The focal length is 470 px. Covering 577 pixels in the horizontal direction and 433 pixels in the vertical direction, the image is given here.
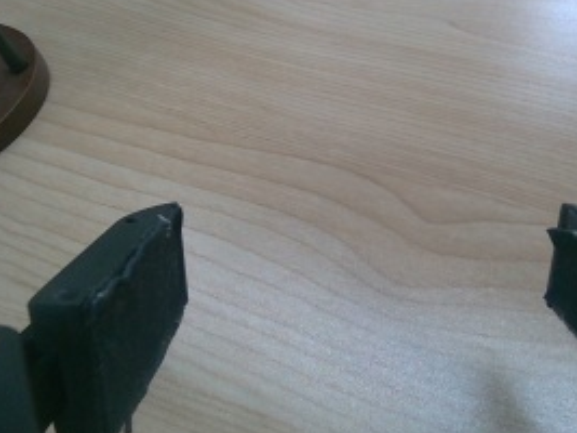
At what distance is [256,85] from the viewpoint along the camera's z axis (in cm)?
20.5

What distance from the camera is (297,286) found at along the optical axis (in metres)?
0.15

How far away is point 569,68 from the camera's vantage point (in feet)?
0.60

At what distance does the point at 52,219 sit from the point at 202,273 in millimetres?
65

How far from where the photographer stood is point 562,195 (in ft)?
0.49

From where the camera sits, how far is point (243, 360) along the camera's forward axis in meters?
0.14

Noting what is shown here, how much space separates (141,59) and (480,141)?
0.16 metres

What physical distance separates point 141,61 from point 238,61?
0.05m

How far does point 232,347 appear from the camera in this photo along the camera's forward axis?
0.455 feet

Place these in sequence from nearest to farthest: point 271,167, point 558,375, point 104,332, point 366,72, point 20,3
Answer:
point 104,332 → point 558,375 → point 271,167 → point 366,72 → point 20,3

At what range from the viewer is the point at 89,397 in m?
0.07

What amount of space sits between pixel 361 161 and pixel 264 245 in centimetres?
4.8

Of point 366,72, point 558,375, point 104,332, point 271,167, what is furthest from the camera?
point 366,72

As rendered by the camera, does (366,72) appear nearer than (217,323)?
No

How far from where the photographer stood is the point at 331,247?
0.15 metres

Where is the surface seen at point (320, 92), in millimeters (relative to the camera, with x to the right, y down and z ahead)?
(14, -52, 196)

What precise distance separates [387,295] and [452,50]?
0.12 metres

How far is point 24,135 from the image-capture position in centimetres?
21.0

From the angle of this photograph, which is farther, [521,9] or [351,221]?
[521,9]

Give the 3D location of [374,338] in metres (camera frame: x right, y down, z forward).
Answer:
(0.025, 0.035, 0.133)

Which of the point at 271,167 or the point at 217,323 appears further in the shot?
the point at 271,167

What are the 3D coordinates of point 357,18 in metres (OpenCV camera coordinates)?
(0.034, -0.096, 0.222)

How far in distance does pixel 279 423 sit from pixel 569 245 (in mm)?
84
